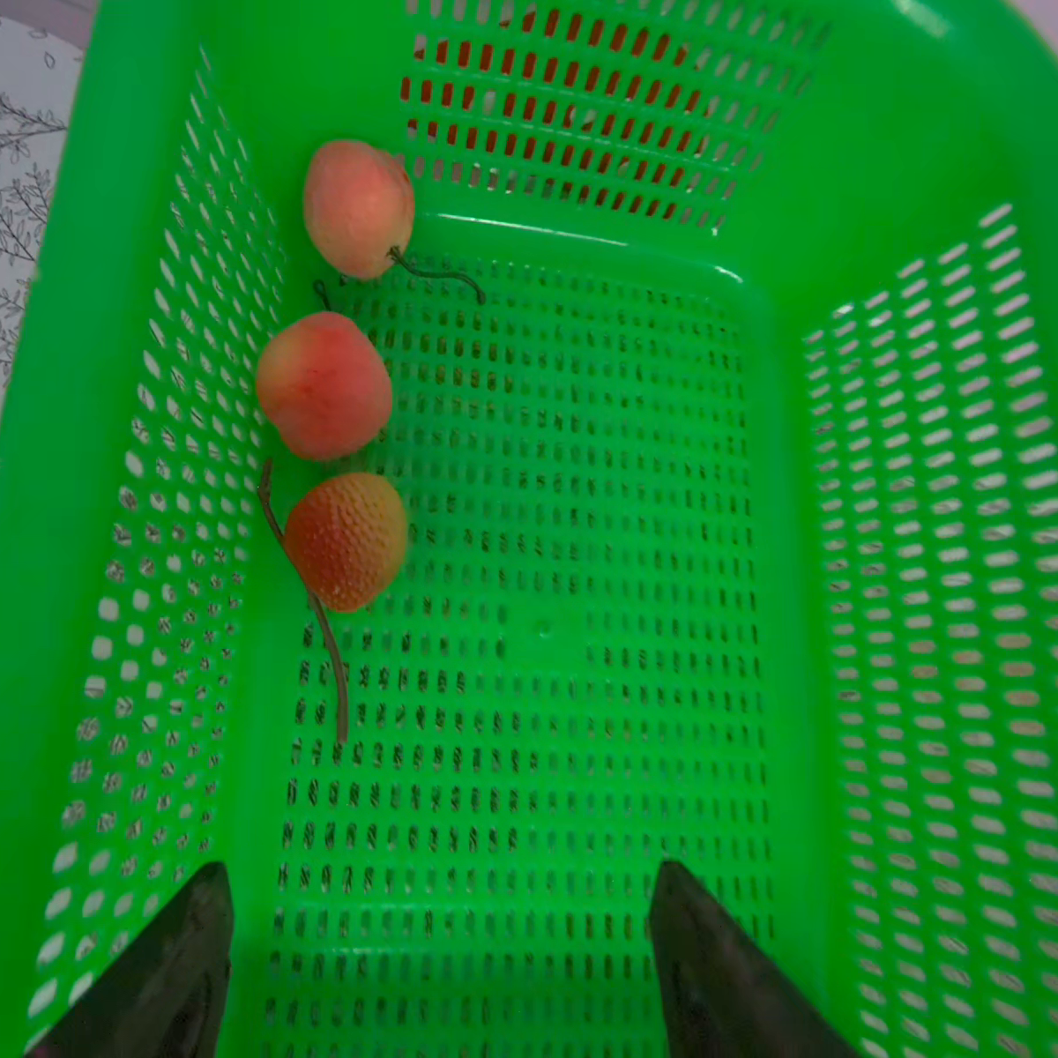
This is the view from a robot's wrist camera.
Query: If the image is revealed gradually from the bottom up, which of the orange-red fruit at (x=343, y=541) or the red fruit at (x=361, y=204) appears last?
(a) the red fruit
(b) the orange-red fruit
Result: a
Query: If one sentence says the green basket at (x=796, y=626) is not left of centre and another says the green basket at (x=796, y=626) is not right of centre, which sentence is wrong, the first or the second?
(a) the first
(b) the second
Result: b
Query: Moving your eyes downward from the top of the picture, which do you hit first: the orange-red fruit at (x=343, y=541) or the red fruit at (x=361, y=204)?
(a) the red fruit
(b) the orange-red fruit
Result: a
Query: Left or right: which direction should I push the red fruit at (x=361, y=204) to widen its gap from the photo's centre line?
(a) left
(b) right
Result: a
